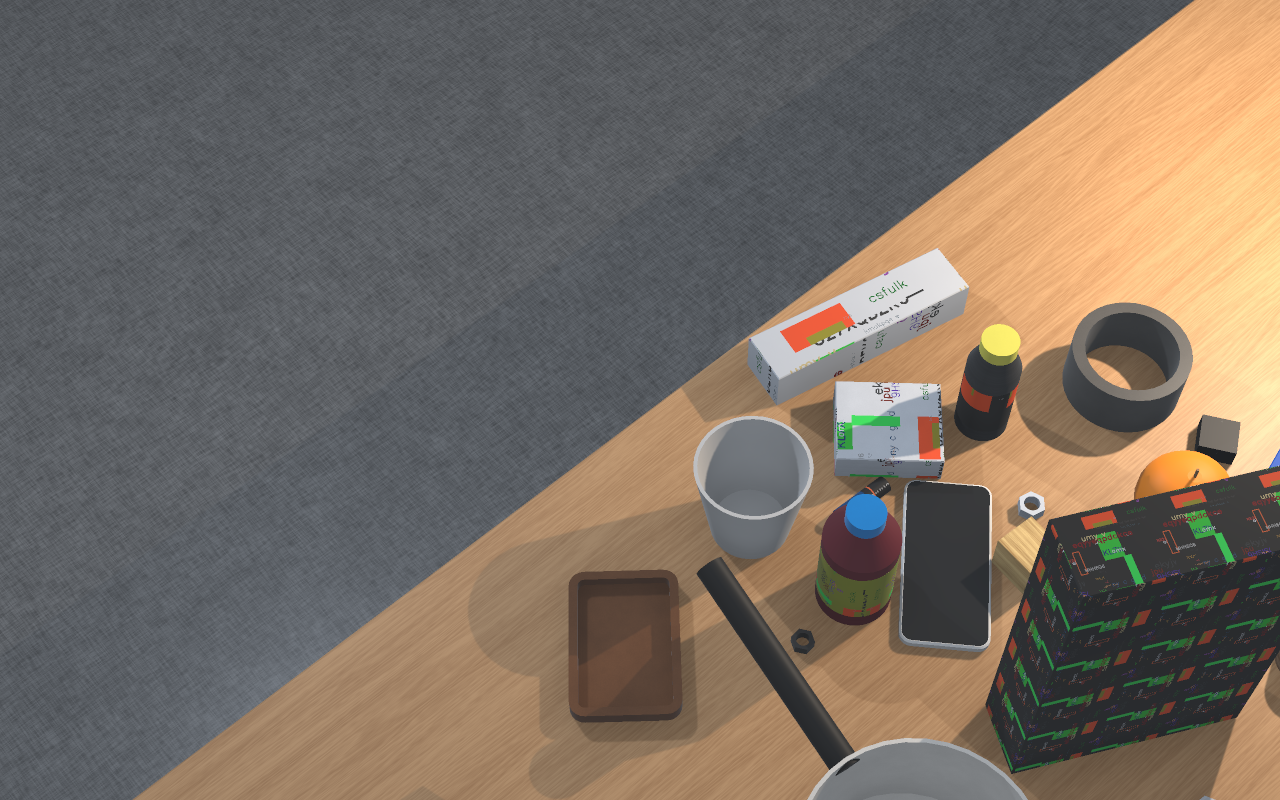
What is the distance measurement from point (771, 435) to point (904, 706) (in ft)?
0.750

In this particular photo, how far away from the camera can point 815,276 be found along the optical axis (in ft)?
8.999

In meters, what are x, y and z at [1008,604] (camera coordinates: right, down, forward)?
(0.285, 0.158, 1.440)

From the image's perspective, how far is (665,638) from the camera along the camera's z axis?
1.427 m

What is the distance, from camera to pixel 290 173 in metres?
2.867

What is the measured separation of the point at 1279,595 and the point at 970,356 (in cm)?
34.4

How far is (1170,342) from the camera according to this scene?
152.3 centimetres

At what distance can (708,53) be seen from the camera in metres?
2.984

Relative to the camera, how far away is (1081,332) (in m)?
1.518

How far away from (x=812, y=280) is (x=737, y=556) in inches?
51.98

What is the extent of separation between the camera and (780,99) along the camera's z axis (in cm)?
292.9

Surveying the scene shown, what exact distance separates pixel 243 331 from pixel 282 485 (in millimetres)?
272

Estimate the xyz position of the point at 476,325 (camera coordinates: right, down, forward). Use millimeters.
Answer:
(-238, -108, 2707)

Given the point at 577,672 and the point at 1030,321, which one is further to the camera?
the point at 1030,321

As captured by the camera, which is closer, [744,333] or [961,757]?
[961,757]

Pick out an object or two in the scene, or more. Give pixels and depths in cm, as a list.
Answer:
- cup (752, 483): 148.9 cm

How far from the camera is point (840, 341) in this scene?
1527 mm

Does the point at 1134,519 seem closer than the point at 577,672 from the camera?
Yes
